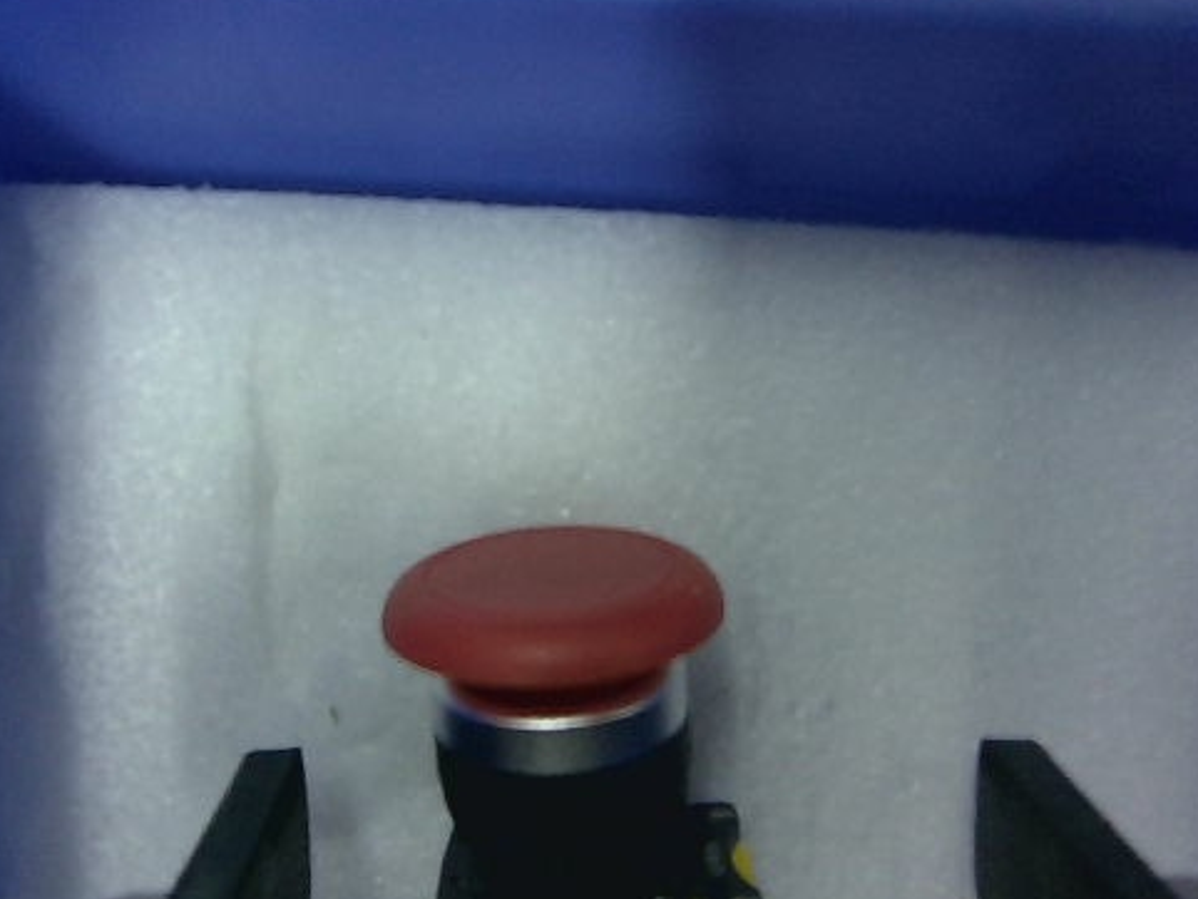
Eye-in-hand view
Q1. Would the red button at x=555, y=619 go between two walls 5 centimeters apart? True or false?
A1. True

